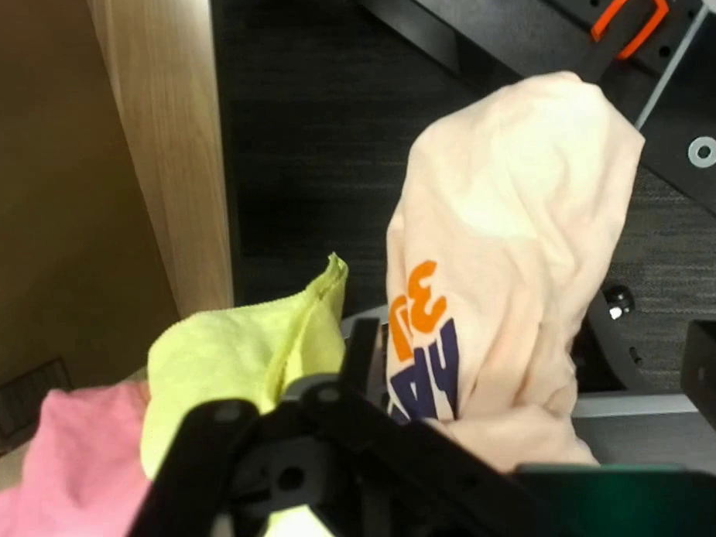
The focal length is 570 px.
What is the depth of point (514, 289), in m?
0.296
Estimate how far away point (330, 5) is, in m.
1.327
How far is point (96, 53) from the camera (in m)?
0.594
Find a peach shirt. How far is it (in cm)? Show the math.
Pixel: (501, 212)
Edge pixels: (386, 249), (602, 281)
Size in pixels = √((602 - 386)² + (281 - 249)²) = 218 px
True size ≈ 12.7 cm
Depth = focal length × true size / size in pixels = 570 × 12.7 / 218 = 33.2 cm
